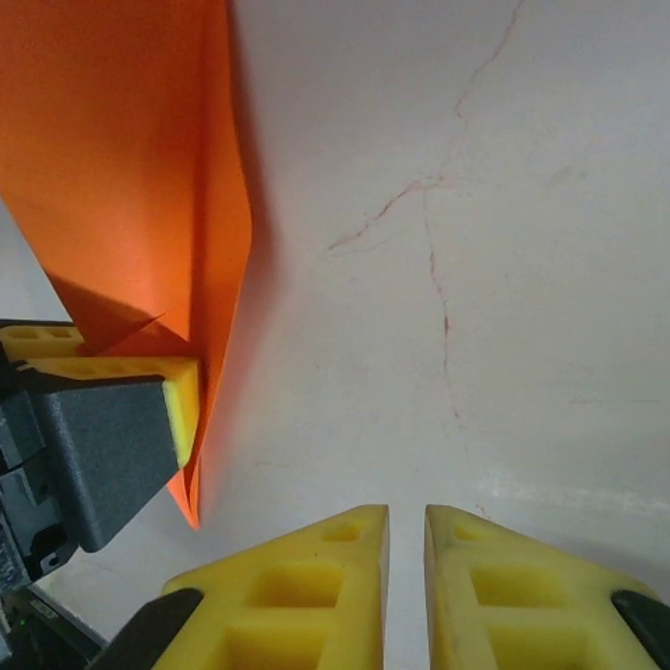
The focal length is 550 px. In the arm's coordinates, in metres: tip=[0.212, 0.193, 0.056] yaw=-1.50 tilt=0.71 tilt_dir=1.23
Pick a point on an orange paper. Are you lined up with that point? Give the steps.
Orange paper: at (92, 103)
Spot straight below the gripper: (529, 447)
Offset right in the picture ≈ -0.127 m
Offset up in the picture ≈ 0.087 m
Picture right, in the arm's axes = (cos(yaw), sin(yaw)) = (cos(-1.50), sin(-1.50)) = (0.071, -0.997)
Picture up, in the arm's axes = (-sin(yaw), cos(yaw)) = (0.997, 0.071)
Move = offset right × picture right + offset up × picture up = -0.127 × (0.071, -0.997) + 0.087 × (0.997, 0.071) = (0.078, 0.133) m
Target = tip + move = (0.212, 0.193) + (0.078, 0.133) = (0.290, 0.326) m
Length of the move = √(0.078² + 0.133²) = 0.154 m
Lined up (within 0.02 m)? 0.154 ≥ 0.02, so no
